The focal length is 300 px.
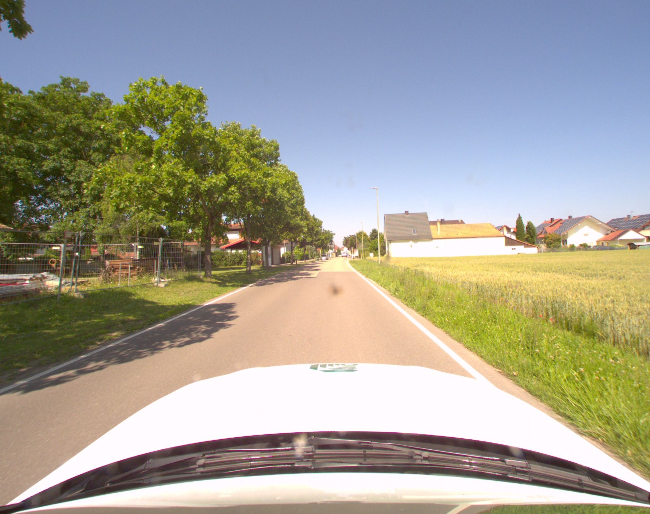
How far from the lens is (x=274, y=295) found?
11.3 meters

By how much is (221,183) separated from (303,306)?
21.5 feet

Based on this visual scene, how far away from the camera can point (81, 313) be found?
7.61 m

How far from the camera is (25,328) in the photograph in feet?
20.5

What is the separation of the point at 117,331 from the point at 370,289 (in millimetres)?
8338

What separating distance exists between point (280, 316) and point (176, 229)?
2735 centimetres

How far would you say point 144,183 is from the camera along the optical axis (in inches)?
474

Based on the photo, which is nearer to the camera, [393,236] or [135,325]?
[135,325]

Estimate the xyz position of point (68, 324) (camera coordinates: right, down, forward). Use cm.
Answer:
(-578, 149, 682)

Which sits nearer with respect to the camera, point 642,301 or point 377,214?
point 642,301

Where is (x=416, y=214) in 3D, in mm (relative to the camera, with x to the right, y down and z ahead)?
(20268, -9308, 65105)

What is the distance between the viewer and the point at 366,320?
669 cm

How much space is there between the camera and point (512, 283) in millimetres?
8221

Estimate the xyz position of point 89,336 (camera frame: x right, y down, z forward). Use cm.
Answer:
(-488, 162, 626)

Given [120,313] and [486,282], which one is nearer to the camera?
[120,313]

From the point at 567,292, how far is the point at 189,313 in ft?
31.2

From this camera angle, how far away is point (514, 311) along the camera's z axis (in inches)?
258

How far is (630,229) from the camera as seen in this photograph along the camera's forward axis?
67.1m

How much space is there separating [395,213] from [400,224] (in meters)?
2.90

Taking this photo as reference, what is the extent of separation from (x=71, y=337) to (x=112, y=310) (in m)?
2.39

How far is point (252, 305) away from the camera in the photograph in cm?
927

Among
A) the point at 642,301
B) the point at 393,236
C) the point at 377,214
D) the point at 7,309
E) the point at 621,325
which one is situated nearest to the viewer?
the point at 621,325

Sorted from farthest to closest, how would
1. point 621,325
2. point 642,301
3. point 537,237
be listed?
1. point 537,237
2. point 642,301
3. point 621,325
